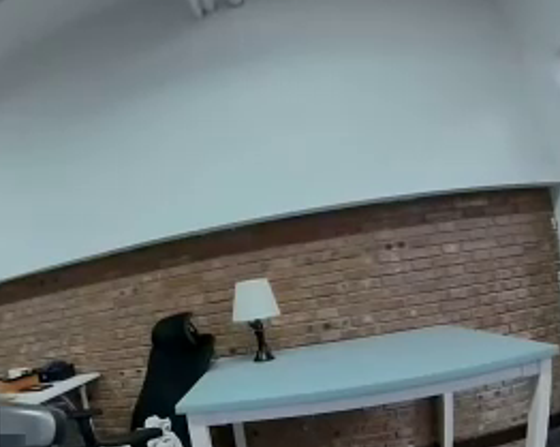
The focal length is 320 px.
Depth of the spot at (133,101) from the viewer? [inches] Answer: roughly 69.4in
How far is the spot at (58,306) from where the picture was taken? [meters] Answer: roughly 1.605m
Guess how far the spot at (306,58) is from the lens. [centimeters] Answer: roughly 183.8cm
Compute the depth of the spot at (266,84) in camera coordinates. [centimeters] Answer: roughly 179.3cm
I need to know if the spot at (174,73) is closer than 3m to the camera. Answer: yep
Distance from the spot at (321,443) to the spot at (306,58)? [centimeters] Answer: roughly 209.5cm
